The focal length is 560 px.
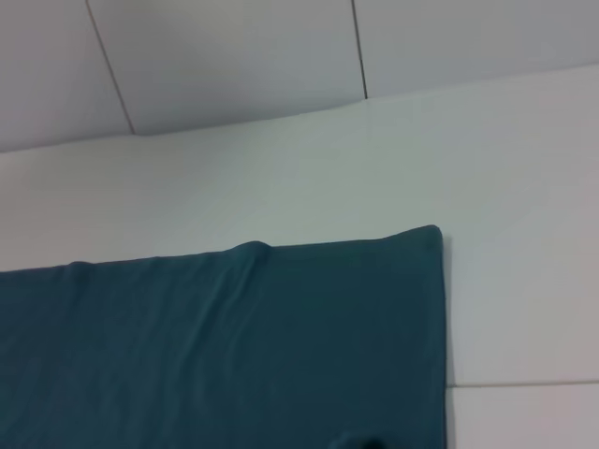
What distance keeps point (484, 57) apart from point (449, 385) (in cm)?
58.5

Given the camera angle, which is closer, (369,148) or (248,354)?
(248,354)

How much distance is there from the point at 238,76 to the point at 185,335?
51.9 centimetres

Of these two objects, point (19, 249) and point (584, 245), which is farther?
point (19, 249)

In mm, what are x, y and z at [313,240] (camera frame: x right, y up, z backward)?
(7, -13, -523)

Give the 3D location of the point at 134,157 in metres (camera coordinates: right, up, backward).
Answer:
(-0.255, 0.103, -0.851)

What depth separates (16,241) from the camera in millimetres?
660

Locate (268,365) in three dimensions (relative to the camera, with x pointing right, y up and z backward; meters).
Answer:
(-0.025, -0.093, -0.382)

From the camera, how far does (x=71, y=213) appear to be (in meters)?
0.702

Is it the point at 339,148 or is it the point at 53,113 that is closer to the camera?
the point at 339,148

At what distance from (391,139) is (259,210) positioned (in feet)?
0.694

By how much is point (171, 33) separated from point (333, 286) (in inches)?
21.43

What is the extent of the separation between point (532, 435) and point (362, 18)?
2.074 feet

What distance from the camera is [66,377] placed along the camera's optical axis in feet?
1.363

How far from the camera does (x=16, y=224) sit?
2.316 feet

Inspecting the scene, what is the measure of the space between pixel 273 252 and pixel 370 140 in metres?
0.268

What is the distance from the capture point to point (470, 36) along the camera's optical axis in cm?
78.0

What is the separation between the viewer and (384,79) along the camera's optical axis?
0.833 m

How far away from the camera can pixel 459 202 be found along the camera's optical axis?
21.02 inches

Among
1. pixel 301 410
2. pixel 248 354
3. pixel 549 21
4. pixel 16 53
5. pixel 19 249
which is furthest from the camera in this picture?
pixel 16 53

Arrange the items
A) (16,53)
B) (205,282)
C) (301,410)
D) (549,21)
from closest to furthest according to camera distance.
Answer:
(301,410), (205,282), (549,21), (16,53)

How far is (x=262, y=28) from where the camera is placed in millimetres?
807

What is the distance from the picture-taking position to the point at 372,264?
1.531 feet
